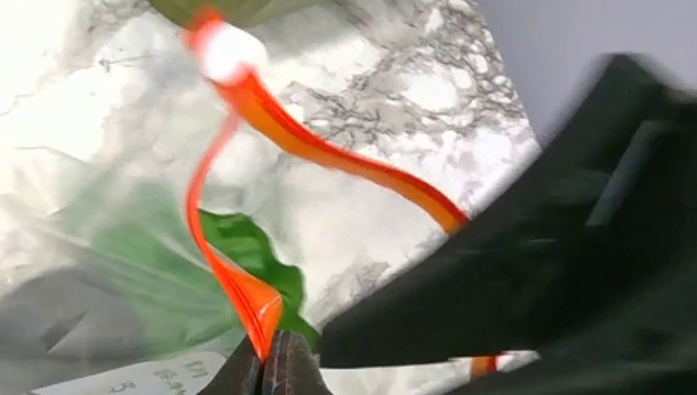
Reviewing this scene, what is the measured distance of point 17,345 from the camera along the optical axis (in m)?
0.342

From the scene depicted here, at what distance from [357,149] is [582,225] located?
374 millimetres

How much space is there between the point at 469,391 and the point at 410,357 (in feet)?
0.172

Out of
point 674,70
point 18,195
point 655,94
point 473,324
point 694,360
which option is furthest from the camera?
point 674,70

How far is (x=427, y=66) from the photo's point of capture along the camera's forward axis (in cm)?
66.0

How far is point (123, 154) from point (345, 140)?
0.198 metres

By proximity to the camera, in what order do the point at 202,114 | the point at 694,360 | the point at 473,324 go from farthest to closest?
the point at 202,114
the point at 473,324
the point at 694,360

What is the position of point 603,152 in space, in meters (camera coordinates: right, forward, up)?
(0.067, 0.181, 0.011)

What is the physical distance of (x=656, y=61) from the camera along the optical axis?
2.280 feet

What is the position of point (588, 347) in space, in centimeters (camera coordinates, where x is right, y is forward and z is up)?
(5.5, 15.2, -3.5)

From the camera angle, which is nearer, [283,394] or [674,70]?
[283,394]

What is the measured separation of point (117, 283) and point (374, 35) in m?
0.344

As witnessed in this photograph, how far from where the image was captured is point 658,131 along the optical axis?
18.4 cm

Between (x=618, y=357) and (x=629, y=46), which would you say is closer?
(x=618, y=357)

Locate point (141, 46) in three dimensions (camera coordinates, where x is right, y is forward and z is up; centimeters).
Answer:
(-14.2, 45.1, 10.2)

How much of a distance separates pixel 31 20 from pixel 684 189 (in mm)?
378

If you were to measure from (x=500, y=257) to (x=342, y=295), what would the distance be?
0.319 metres

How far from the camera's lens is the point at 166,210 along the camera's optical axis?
425 millimetres

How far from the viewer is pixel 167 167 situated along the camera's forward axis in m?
0.435

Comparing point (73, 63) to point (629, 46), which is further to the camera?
point (629, 46)

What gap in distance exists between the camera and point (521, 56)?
2.560 ft

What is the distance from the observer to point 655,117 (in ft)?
0.595

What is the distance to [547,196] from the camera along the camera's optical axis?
18.5 centimetres
